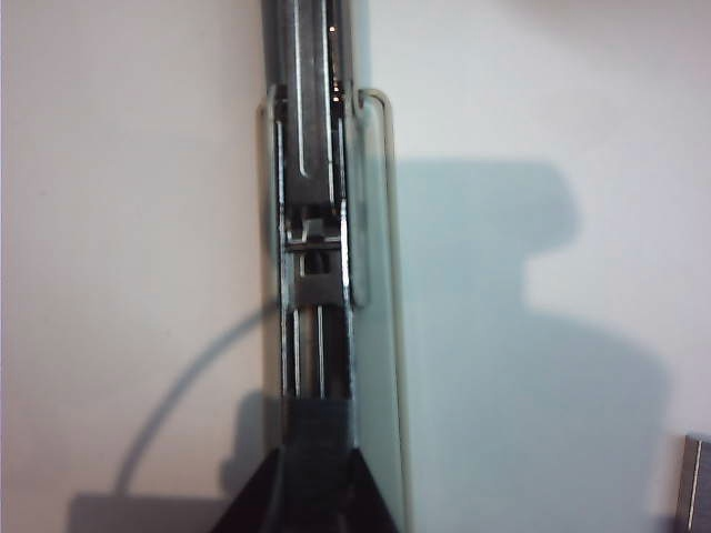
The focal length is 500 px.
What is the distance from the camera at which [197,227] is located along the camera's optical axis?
14.2 cm

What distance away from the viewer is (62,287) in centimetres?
14.3

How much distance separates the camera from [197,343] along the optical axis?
0.458 ft

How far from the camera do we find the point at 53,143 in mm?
146

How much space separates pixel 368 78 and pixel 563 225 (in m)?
0.07

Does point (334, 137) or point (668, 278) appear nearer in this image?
point (334, 137)

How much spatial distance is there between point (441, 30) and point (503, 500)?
0.13m

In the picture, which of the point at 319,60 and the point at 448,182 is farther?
the point at 448,182

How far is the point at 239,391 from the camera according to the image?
0.14m

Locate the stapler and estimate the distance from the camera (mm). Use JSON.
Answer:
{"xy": [318, 291], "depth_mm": 106}

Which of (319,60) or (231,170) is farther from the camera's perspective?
(231,170)

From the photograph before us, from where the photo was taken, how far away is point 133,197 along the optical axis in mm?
143

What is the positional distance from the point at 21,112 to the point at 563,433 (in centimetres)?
17.6

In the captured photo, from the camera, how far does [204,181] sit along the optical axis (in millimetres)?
142

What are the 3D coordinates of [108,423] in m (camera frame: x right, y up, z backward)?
(-0.070, -0.044, -0.140)

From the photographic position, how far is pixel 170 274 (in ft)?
0.46

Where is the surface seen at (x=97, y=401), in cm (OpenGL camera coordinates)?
(-7.3, -3.8, -14.0)

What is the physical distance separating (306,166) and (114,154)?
0.07 metres
